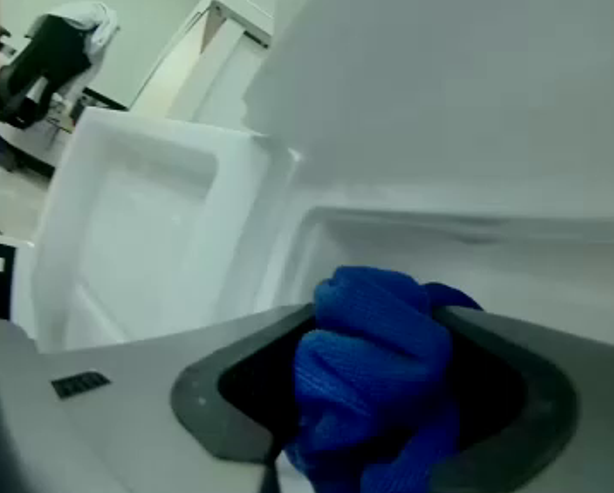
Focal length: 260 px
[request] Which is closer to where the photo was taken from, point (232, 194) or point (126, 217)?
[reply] point (232, 194)
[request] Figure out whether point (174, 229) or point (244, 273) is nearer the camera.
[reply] point (244, 273)
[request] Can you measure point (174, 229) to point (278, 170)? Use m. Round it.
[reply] approx. 0.11 m
